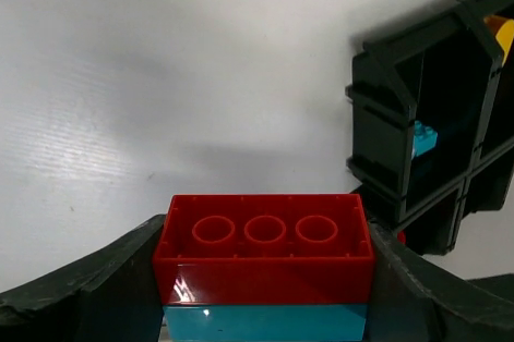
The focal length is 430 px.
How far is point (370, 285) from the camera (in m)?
0.126
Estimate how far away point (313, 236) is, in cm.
13.3
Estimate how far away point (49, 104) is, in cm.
25.2
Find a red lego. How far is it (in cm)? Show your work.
Pixel: (231, 249)
Edges: (156, 250), (371, 248)
Size in the image = sqrt((371 - 156)^2 + (250 - 248)^2) = 215 px
Physical size ≈ 6.2 cm
Depth = focal length * physical size / size in the image = 430 * 6.2 / 215 = 12.4 cm
